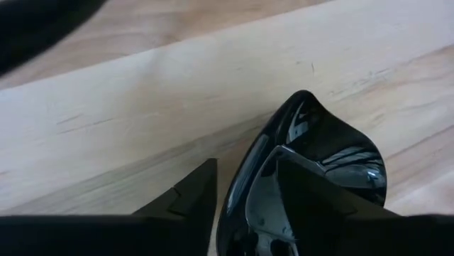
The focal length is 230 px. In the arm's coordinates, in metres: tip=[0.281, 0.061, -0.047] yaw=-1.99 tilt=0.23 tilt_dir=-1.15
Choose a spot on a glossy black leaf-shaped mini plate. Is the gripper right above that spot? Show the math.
Glossy black leaf-shaped mini plate: at (312, 143)
Spot straight below the gripper: (249, 170)
Error right in the picture ≈ 0.024 m
Error up in the picture ≈ 0.016 m
Picture right, in the arm's axes = (cos(yaw), sin(yaw)) = (cos(-1.99), sin(-1.99)) = (-0.407, -0.913)
Picture up, in the arm's axes = (-sin(yaw), cos(yaw)) = (0.913, -0.407)
Move = error right × picture right + error up × picture up = 0.024 × (-0.407, -0.913) + 0.016 × (0.913, -0.407) = (0.005, -0.028) m
Target = tip + move = (0.281, 0.061) + (0.005, -0.028) = (0.286, 0.033) m
Length of the move = √(0.005² + (-0.028)²) = 0.028 m
Lined up (within 0.02 m)? 0.028 ≥ 0.02, so no
